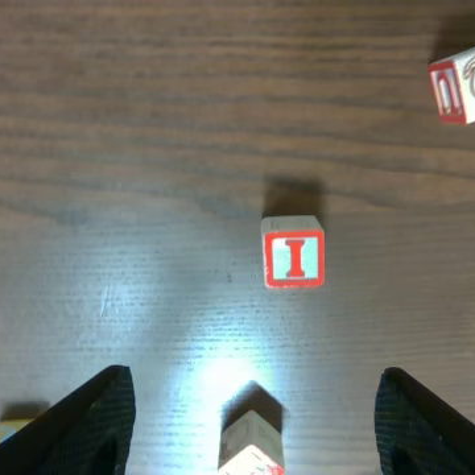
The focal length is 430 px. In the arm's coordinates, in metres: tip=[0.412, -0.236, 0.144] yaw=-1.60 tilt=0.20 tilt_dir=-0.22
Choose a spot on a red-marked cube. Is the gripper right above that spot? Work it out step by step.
Red-marked cube: at (293, 232)
Spot straight below the gripper: (238, 229)
Error right in the image ≈ 0.027 m
Error up in the image ≈ 0.006 m
Image right, in the arm's axes = (cos(yaw), sin(yaw)) = (cos(-1.60), sin(-1.60)) = (-0.029, -1.000)
Image up, in the arm's axes = (-sin(yaw), cos(yaw)) = (1.000, -0.029)
Move = error right * image right + error up * image up = 0.027 * (-0.029, -1.000) + 0.006 * (1.000, -0.029) = (0.005, -0.027) m
New position = tip + move = (0.412, -0.236) + (0.005, -0.027) = (0.417, -0.263) m
Distance to move = sqrt(0.005^2 + (-0.027)^2) = 0.027 m
Lined up (within 0.02 m)? 0.027 >= 0.02, so no
